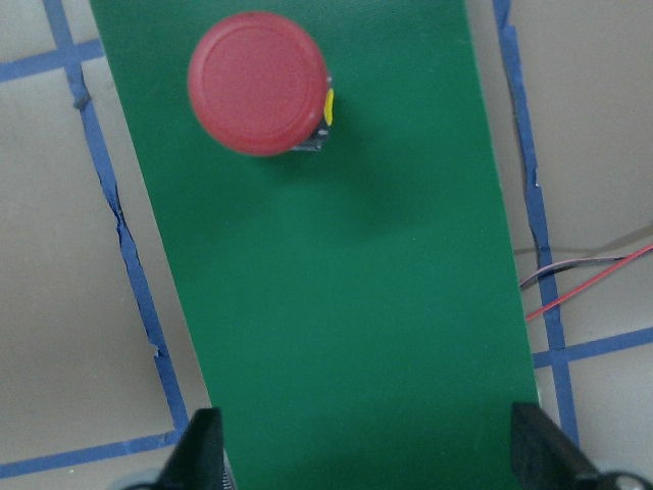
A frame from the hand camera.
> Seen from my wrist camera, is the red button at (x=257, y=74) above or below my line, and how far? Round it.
up 4 inches
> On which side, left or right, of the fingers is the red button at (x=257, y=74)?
left
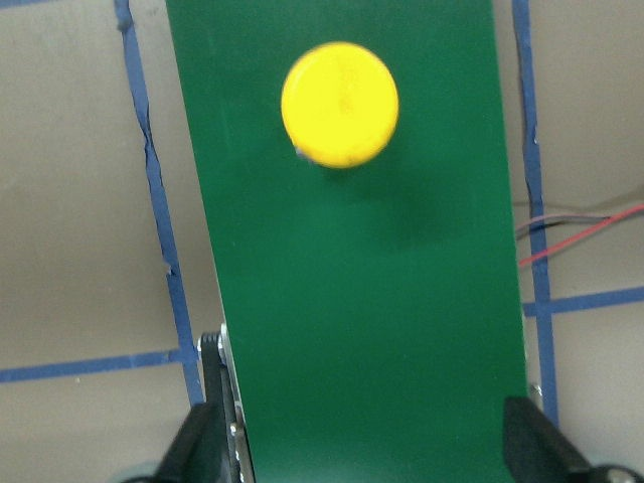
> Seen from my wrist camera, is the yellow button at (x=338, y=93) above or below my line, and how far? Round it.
up 4 inches
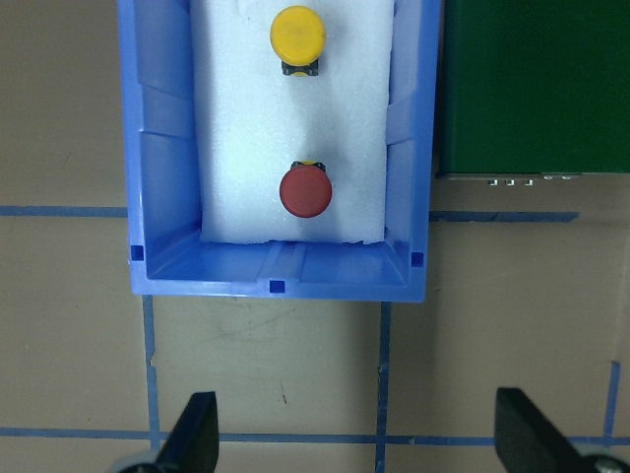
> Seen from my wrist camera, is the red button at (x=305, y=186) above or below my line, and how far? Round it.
up 3 inches
